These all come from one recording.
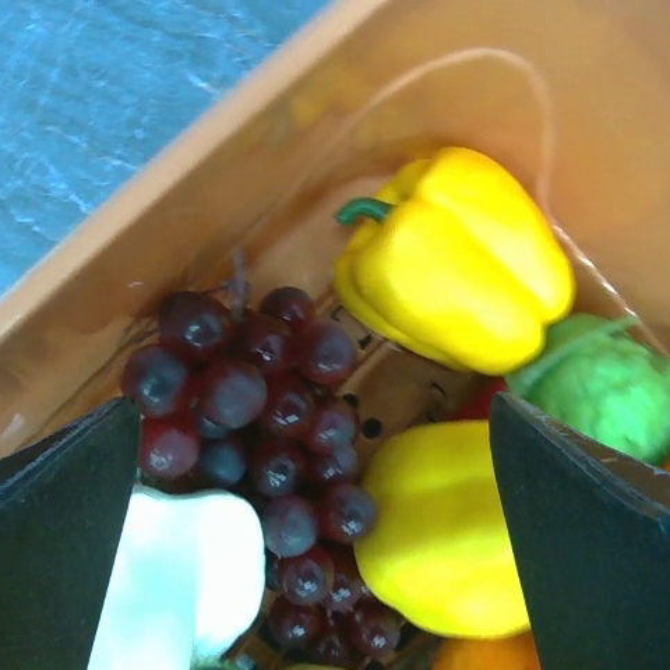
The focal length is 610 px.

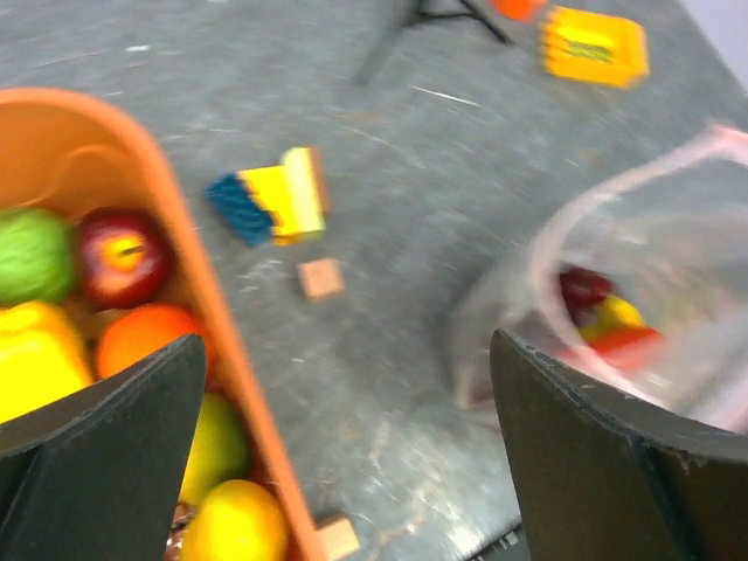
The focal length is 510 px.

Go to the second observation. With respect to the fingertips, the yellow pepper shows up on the left side of the frame.
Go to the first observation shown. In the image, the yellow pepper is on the right.
